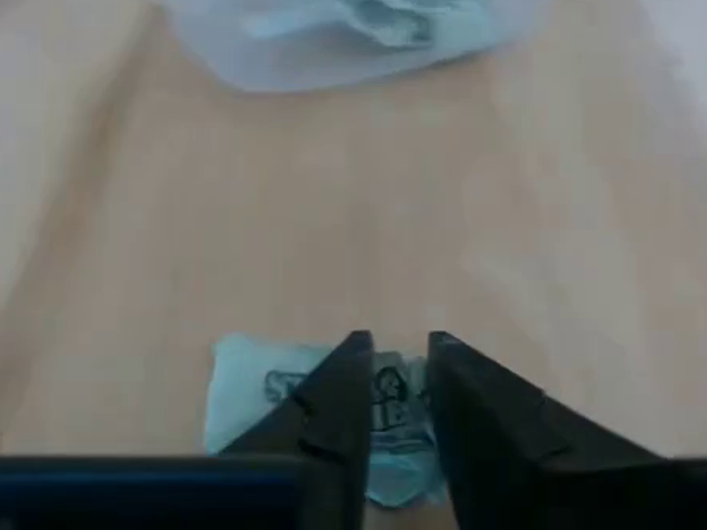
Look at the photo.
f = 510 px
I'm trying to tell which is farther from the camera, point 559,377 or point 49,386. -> Point 559,377 is farther.
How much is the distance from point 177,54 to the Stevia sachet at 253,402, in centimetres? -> 11.5 centimetres
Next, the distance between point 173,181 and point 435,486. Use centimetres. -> The distance is about 9.6 centimetres.
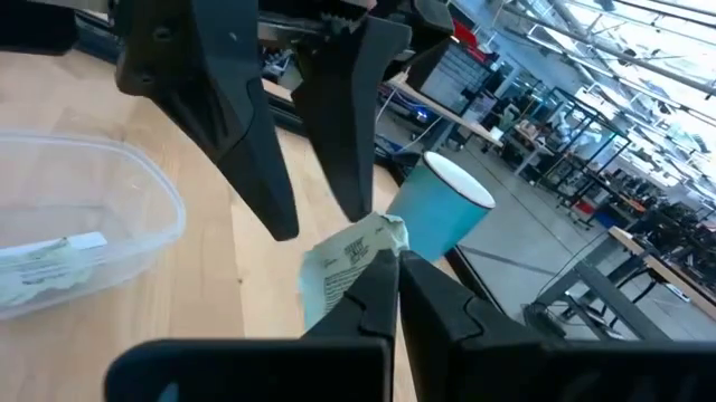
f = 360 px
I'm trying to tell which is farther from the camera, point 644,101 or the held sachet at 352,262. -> Point 644,101 is farther.
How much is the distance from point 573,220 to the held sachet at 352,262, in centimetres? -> 601.7 centimetres
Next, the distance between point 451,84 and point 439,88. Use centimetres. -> The distance is about 9.0 centimetres.
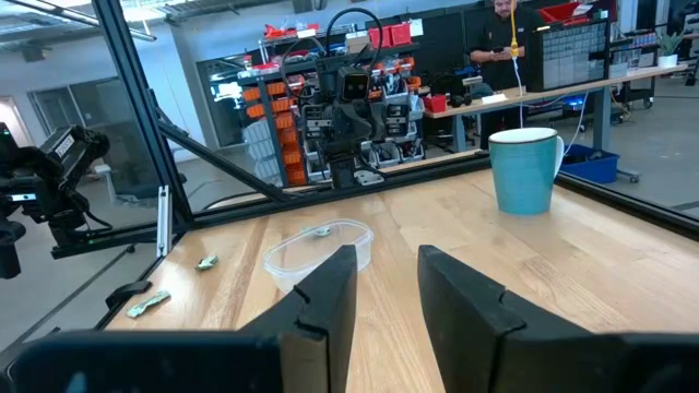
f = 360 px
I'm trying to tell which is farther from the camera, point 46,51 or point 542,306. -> Point 46,51 is farther.
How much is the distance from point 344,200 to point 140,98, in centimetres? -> 43.5 centimetres
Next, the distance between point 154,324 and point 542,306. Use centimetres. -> The distance is about 44.8 centimetres.
